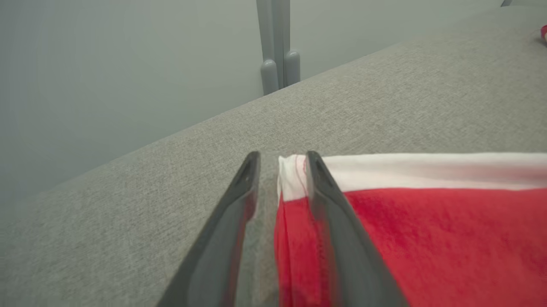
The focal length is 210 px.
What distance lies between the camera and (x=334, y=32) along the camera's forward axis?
0.481 meters

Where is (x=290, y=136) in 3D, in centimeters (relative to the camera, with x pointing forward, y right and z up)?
(16.5, 1.4, 0.9)

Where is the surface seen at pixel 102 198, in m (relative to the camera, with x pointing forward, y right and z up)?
(0.144, -0.122, -0.036)

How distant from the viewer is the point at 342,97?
194mm

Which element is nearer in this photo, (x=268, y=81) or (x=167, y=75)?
(x=167, y=75)

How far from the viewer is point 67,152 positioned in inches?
14.55

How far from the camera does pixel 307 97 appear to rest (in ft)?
0.651

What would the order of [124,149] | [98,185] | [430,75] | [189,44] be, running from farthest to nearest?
[124,149], [189,44], [430,75], [98,185]

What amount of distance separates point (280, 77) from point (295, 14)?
0.432 ft

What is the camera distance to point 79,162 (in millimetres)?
393

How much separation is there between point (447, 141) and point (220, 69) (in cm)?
37.8

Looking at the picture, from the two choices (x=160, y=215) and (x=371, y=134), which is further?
(x=371, y=134)

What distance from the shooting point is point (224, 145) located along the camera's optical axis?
0.542 ft

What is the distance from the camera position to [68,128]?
0.345 m

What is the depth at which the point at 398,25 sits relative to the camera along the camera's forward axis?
559mm

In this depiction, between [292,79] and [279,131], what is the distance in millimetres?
379

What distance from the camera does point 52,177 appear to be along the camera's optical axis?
38.4cm

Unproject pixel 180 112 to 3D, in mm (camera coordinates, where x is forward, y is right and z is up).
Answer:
(430, -191, 72)

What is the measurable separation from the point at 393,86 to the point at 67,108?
46.8cm

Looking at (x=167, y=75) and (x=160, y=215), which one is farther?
(x=167, y=75)

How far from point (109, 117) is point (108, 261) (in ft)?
1.139

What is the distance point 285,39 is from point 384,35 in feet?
1.036

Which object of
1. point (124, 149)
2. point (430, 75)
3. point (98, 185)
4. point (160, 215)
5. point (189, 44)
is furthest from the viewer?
point (124, 149)
